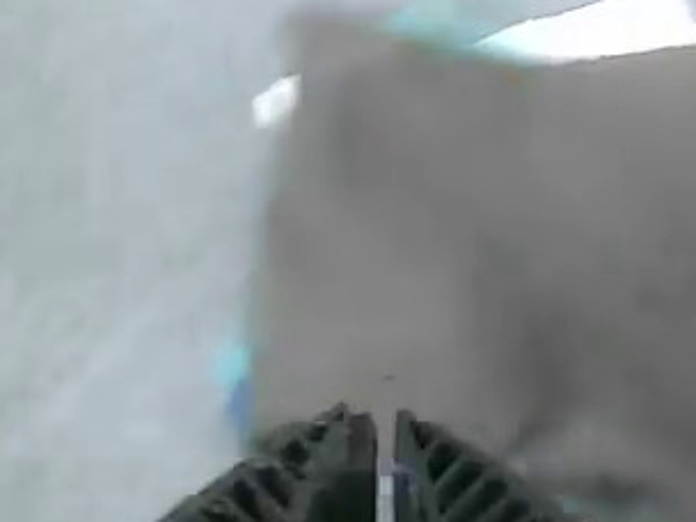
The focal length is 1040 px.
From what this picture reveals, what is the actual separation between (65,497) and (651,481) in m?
0.191

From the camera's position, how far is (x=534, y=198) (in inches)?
13.95

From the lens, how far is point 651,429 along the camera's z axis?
0.340 metres

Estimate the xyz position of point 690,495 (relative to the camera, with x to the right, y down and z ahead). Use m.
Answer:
(0.114, 0.078, 0.337)

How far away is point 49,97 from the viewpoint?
0.381 meters

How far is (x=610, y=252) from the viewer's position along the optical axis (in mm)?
347

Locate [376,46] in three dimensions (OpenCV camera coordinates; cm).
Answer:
(1.1, -7.8, 38.4)

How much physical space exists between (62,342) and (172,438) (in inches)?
1.94

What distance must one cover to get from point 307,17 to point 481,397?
0.505ft

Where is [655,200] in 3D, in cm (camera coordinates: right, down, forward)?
(10.6, -2.1, 35.1)

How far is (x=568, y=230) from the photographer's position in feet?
1.150

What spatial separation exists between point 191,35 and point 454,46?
0.096m

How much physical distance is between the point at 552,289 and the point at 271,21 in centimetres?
14.4

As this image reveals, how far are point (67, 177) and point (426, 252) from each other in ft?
0.417

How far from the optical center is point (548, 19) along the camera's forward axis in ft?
1.276

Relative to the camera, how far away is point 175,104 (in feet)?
1.246

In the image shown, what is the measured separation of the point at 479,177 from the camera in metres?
0.358

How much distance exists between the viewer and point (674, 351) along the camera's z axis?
1.122 feet
